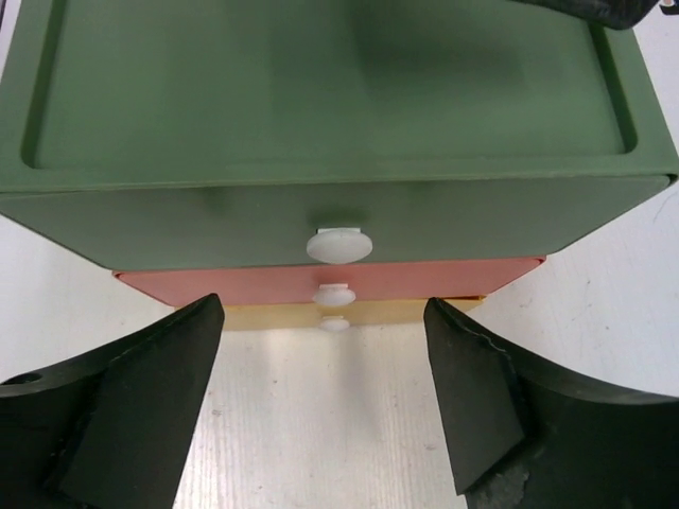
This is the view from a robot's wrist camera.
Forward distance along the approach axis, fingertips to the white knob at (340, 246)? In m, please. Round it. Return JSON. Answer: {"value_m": 0.01}
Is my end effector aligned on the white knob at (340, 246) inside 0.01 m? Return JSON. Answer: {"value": false}
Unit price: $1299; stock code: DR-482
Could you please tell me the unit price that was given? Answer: The unit price given is $1299.
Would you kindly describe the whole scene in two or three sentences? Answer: A small drawer unit with a green top is seen from above, with a green, a red and a yellow drawer front, each with a white knob. It stands on a pale, whitish surface. Two dark gripper fingers reach in from the lower left and right, and part of another dark object shows at the top right.
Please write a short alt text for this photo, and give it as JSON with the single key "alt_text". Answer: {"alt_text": "View from above of a small drawer unit with green, red and yellow drawers and white knobs, with two dark gripper fingers in the foreground."}
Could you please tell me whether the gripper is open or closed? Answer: The gripper is open, with a wide gap between its two fingers.
